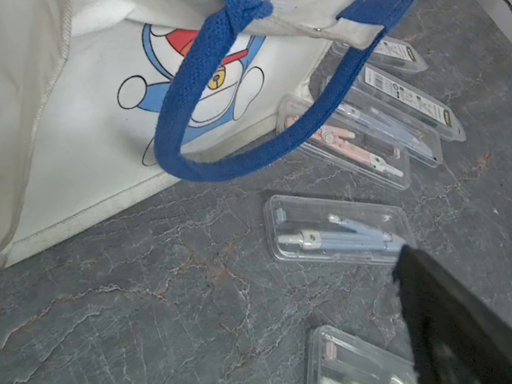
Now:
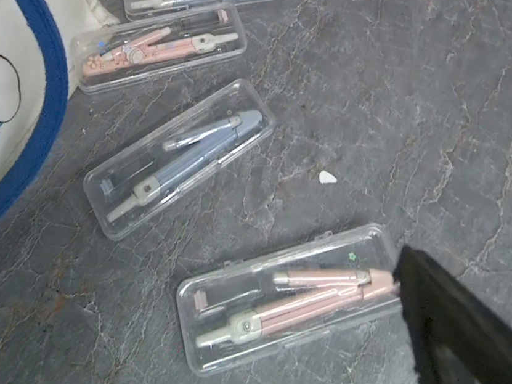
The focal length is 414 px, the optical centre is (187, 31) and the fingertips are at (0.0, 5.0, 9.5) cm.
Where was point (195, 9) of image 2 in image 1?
[376, 134]
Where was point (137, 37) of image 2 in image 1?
[332, 125]
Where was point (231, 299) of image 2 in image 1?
[356, 368]
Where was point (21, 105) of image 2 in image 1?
[243, 114]
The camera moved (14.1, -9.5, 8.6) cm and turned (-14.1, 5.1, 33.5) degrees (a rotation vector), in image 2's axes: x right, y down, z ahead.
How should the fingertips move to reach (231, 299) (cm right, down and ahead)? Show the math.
In image 1: (356, 368)
Lens distortion: small
Without the rotation = (356, 368) rotated by (14.1, -5.1, -33.5) degrees = (405, 110)
Disparity in y = 110 - 299 = -189 px
Pixels from centre = 110 - 31 = 79 px
Depth = (focal length × move down - pixels from centre × move ahead) / disparity = (414 × (-9.5) - 79 × 8.6) / (-189) = (-3933 - 679.4) / (-189) = -4612.4 / (-189) = 24.4 cm
Right of the camera ≈ 2.6 cm
Down from the camera ≈ 14.8 cm
From the fingertips = (right, down, depth) - fingertips = (2.6, 14.8, 24.4) - (0.0, 5.0, 9.5) = (2.6, 9.8, 14.9) cm
If I closed now, would that point be between the fingertips? no
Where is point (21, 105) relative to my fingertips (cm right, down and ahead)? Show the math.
In image 1: (243, 114)
Lens distortion: small
Without the rotation = (243, 114) rotated by (14.1, -5.1, -33.5) degrees = (214, -17)
Disparity in x = 214 - 21 = 193 px
Pixels from centre = 214 - 187 = 27 px
Depth = (focal length × move right - pixels from centre × move ahead) / disparity = (414 × 14.1 - 27 × 8.6) / 193 = (5837.4 - 232.2) / 193 = 5605.2 / 193 = 29.0 cm
Right of the camera ≈ -11.7 cm
Down from the camera ≈ 4.9 cm
From the fingertips = (right, down, depth) - fingertips = (-11.7, 4.9, 29.0) - (0.0, 5.0, 9.5) = (-11.7, -0.1, 19.5) cm
If I closed now, would that point be between the fingertips? no
